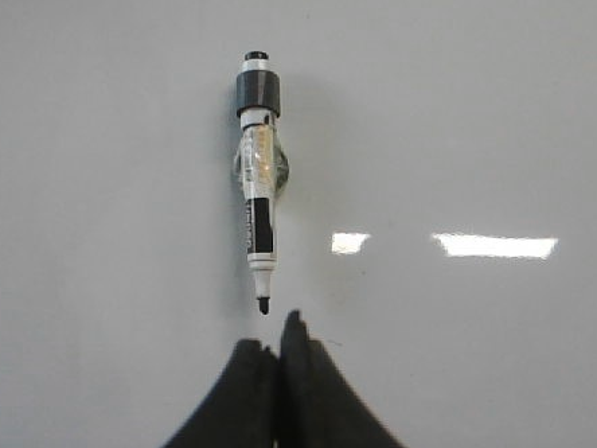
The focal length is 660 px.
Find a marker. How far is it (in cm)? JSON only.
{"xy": [261, 168], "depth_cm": 33.6}
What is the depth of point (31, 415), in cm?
35.3
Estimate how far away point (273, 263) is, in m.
0.331
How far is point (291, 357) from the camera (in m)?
0.118
